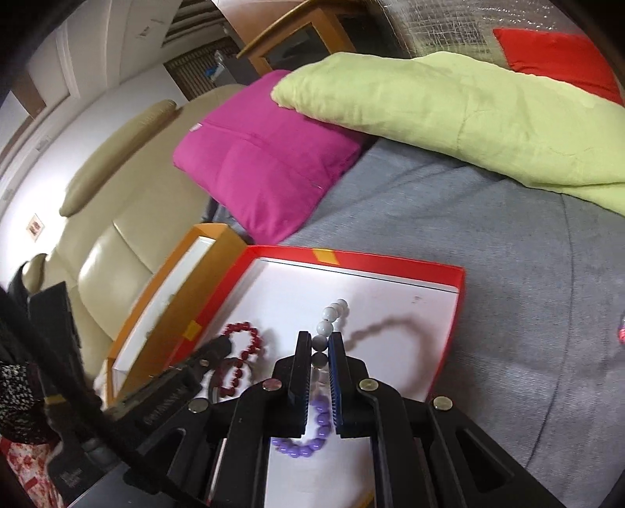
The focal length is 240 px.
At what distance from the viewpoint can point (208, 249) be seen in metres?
0.302

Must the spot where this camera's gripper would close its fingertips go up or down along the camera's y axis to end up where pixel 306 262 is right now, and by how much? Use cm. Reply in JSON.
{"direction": "up", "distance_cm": 4.9}

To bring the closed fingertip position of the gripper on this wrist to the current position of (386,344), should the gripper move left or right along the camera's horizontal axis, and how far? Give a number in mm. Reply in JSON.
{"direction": "right", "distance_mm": 47}

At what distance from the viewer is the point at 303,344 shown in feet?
0.346

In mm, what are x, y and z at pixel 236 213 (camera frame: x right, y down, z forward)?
(-125, -95, 348)

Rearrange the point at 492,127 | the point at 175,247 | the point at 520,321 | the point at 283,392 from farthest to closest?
1. the point at 175,247
2. the point at 492,127
3. the point at 520,321
4. the point at 283,392

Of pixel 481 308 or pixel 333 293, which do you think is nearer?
pixel 481 308

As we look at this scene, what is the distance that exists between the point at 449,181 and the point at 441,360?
0.222 m

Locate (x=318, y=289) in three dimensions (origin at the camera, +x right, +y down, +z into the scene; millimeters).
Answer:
(2, 13, 227)

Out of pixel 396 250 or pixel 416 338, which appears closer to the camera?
pixel 416 338

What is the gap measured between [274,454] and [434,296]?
16.8 centimetres

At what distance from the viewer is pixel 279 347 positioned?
0.680 ft

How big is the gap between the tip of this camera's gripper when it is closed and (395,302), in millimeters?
76

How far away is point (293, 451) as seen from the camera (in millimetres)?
132

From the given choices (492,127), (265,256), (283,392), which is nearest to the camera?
(283,392)

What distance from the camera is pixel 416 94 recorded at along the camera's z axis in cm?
19.5

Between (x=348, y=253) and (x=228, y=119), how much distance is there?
1.253ft

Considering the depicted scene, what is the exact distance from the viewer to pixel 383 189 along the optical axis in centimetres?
28.5

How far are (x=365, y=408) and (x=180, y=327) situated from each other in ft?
0.989

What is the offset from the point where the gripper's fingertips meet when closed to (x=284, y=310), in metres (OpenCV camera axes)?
(-0.033, -0.002, 0.106)

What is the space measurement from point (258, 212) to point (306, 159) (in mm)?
106

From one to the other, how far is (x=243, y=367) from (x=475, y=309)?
0.202m

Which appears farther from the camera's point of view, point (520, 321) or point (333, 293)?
point (333, 293)

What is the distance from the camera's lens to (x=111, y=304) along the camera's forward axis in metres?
0.420

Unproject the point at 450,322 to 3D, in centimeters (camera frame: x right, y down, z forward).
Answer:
(9.0, 3.1, 14.2)

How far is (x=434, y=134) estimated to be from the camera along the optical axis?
0.697 feet

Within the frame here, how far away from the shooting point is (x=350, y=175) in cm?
33.3
